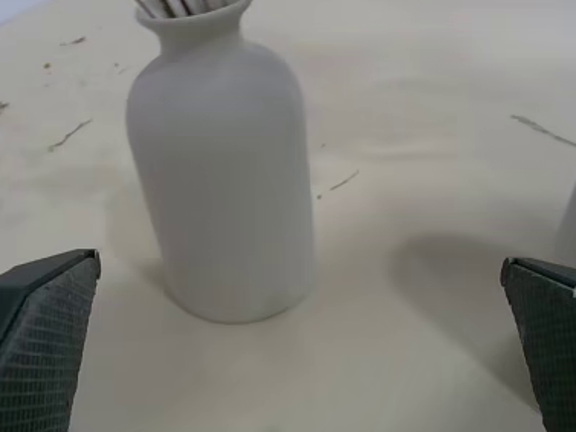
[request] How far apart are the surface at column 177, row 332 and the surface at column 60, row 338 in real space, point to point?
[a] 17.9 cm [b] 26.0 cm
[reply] a
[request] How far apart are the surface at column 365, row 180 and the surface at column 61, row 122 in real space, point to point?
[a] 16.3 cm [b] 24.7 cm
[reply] b
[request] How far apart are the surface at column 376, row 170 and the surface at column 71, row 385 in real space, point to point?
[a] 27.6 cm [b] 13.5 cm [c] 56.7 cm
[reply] a
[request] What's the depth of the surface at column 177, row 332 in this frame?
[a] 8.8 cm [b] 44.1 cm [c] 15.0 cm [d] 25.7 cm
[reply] d
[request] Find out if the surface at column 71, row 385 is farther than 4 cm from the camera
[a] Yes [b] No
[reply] a
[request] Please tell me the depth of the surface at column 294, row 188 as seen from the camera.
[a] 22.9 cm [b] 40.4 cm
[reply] a
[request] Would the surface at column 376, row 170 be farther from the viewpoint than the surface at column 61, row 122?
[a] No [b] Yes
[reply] a
